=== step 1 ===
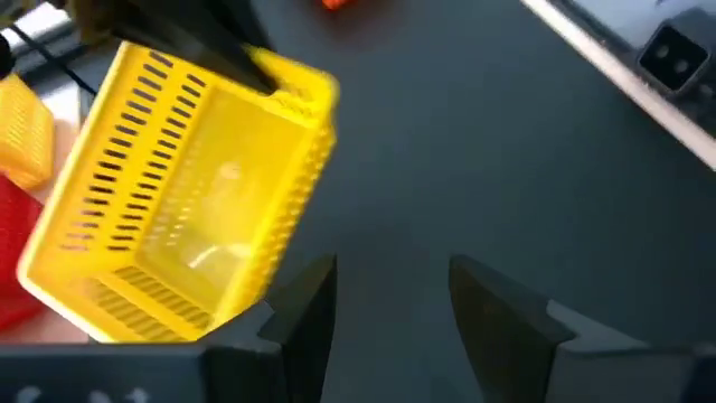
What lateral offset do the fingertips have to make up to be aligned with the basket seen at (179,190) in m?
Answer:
0.12 meters to the left
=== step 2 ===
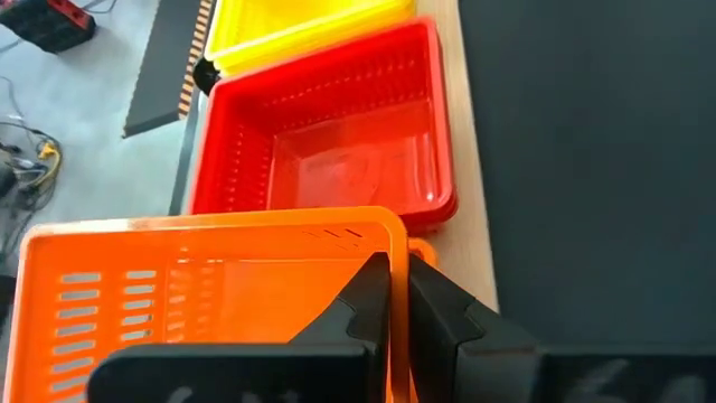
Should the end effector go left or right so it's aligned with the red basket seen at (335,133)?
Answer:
left
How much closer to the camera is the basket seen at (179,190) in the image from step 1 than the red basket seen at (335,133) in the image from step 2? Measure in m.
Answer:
0.04 meters
